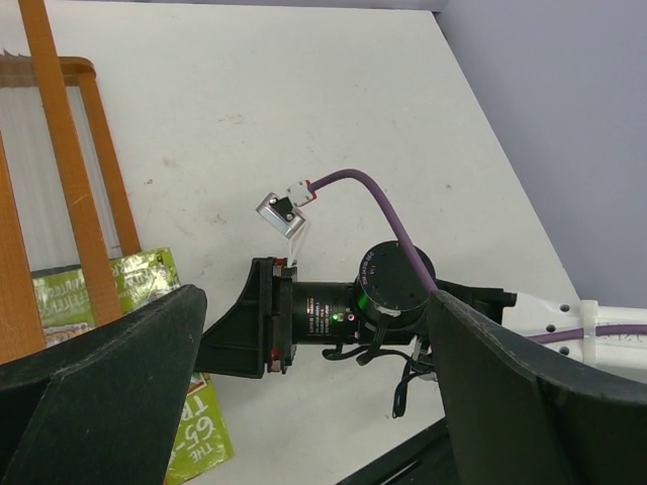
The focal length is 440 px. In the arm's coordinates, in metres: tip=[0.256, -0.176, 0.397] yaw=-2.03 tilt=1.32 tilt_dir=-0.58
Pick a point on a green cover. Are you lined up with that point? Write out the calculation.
Green cover: pixel (145, 270)
Spot straight below the gripper: (174, 391)
Error right in the picture ≈ -0.053 m
Error up in the picture ≈ 0.091 m
Picture right, in the arm's axes = (cos(yaw), sin(yaw)) = (cos(-2.03), sin(-2.03)) = (-0.443, -0.896)
Picture up, in the arm's axes = (-sin(yaw), cos(yaw)) = (0.896, -0.443)
Move = error right * picture right + error up * picture up = -0.053 * (-0.443, -0.896) + 0.091 * (0.896, -0.443) = (0.105, 0.007) m
Target = tip + move = (0.256, -0.176) + (0.105, 0.007) = (0.361, -0.169) m
Distance to move = sqrt(0.105^2 + 0.007^2) = 0.105 m
Lined up (within 0.02 m)? 0.105 >= 0.02, so no
